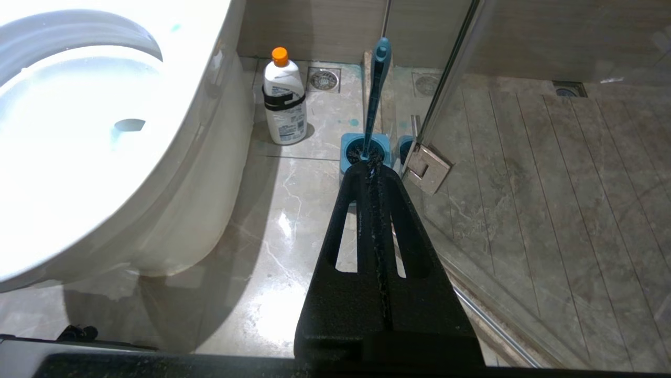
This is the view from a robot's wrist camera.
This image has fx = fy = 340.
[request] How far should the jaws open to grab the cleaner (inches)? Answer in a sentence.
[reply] A gripper closing on the cleaner needs an opening of about 3.5 inches.
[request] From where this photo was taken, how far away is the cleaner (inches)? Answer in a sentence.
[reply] The distance from the camera to the cleaner is 27.7 inches.
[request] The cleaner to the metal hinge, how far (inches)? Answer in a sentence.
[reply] The cleaner and the metal hinge are 14.1 inches apart.
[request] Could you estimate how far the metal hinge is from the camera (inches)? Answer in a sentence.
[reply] Looking through the camera, the metal hinge is about 19.3 inches away.
